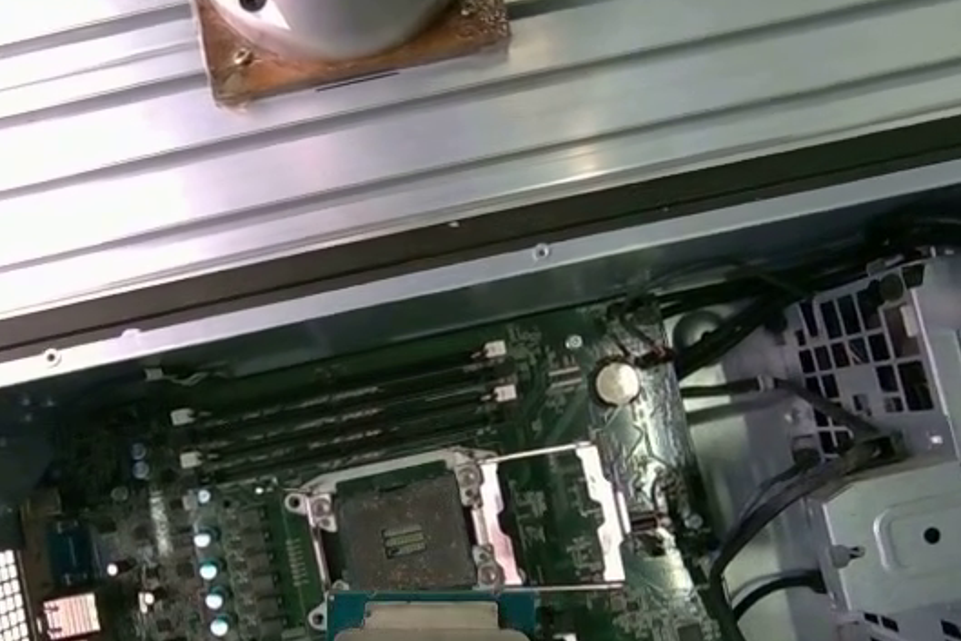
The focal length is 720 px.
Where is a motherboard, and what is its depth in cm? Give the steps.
Pixel: (507, 454)
Edge pixels: (43, 616), (705, 522)
Size in the image = √((705 − 43)² + (616 − 522)²) = 669 px
Actual size ≈ 30.2 cm
Distance from the camera = focal length × actual size ÷ size in the image = 720 × 30.2 ÷ 669 = 32.5 cm
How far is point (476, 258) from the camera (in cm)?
19.7
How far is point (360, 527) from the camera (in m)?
0.338
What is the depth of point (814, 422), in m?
0.345
